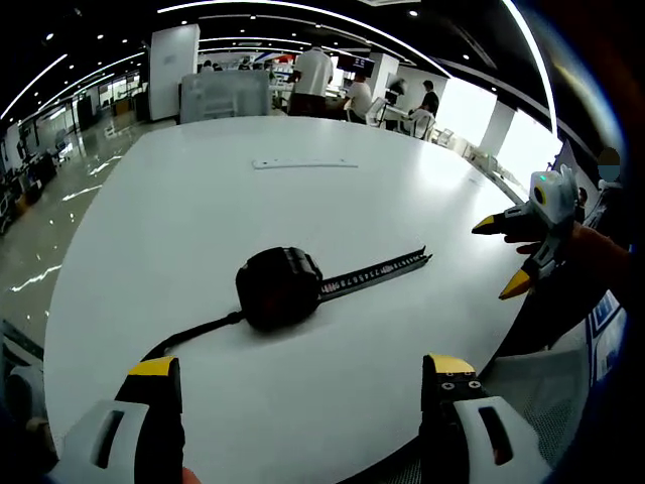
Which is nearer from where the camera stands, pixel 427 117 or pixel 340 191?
pixel 340 191

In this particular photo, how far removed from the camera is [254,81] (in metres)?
0.818

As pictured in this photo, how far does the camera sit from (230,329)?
0.695 feet

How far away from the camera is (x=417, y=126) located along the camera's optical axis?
266.2 centimetres

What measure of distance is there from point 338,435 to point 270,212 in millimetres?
330

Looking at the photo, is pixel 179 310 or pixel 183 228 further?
pixel 183 228

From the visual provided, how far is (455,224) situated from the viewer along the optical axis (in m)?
0.453

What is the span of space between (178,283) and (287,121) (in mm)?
817

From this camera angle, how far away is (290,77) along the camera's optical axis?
8.792ft

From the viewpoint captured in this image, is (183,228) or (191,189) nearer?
(183,228)

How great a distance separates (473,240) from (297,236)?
0.441m

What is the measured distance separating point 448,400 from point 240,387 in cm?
18.4

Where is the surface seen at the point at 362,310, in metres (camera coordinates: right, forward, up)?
(0.064, 0.255, -0.069)

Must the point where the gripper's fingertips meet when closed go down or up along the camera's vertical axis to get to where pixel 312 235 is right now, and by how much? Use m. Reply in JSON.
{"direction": "up", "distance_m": 0.088}

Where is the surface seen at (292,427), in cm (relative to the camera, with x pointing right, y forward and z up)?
(-1.7, 15.4, -16.3)

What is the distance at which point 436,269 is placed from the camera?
328mm

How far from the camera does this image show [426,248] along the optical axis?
0.360 metres

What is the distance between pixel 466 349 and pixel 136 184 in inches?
28.27

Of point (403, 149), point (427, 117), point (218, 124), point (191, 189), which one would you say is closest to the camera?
point (191, 189)

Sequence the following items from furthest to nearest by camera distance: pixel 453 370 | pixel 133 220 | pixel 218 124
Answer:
pixel 218 124 > pixel 133 220 > pixel 453 370

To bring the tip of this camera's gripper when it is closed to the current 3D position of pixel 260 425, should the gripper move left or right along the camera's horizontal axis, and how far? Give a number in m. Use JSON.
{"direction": "left", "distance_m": 0.051}

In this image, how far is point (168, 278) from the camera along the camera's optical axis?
0.768 ft

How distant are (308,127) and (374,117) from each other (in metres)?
3.114

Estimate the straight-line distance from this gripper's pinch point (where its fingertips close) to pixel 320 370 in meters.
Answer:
0.103

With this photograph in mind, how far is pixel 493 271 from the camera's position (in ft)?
1.190

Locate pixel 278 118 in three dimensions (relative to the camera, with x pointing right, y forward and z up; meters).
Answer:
(-0.143, 0.813, 0.609)

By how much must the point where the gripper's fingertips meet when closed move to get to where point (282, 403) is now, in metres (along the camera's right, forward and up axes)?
(-0.030, 0.053, -0.085)
